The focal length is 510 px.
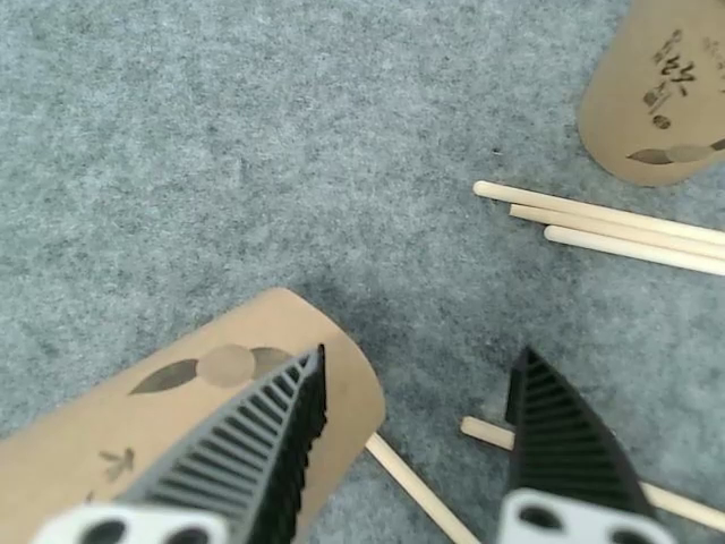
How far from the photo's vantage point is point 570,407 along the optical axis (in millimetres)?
100

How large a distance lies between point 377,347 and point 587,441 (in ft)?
0.26

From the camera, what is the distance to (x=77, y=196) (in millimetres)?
170

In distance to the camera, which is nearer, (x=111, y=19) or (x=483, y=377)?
(x=483, y=377)

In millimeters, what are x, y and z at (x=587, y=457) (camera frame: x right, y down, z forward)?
(38, 32, 87)

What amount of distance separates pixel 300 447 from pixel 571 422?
0.05 meters

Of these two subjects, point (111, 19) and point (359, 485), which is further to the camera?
point (111, 19)

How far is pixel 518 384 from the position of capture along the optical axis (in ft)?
0.36

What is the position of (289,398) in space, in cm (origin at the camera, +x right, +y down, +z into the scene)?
(-1.5, 2.7, 10.8)

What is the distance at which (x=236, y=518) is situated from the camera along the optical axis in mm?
77

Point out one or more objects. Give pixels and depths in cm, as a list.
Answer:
- upright cup (663, 92): 13.0 cm

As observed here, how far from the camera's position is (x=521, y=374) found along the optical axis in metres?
0.11

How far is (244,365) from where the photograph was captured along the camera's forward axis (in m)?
0.12

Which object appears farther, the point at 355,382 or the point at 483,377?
the point at 483,377

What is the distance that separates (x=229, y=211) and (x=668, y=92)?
129mm

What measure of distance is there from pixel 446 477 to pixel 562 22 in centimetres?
15.9

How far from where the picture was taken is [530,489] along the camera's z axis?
8.0cm

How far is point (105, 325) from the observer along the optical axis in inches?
6.38
